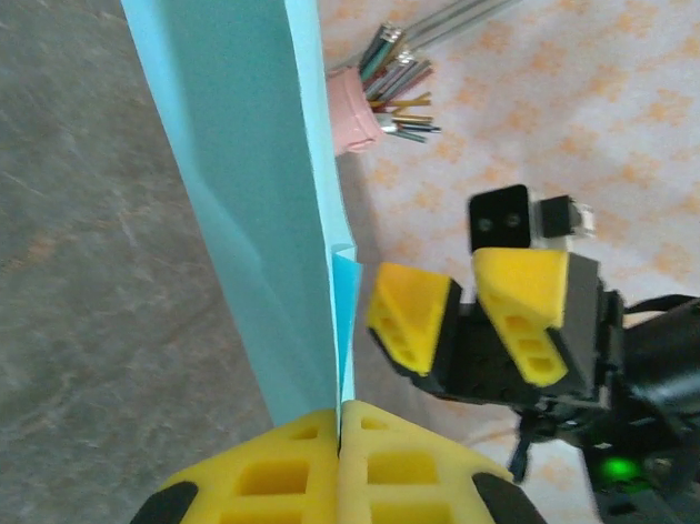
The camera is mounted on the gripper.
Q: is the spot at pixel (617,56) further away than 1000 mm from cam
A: No
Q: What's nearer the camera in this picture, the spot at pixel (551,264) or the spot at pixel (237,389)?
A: The spot at pixel (551,264)
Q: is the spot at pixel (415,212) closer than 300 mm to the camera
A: No
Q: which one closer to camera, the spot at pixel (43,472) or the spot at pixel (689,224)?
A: The spot at pixel (43,472)
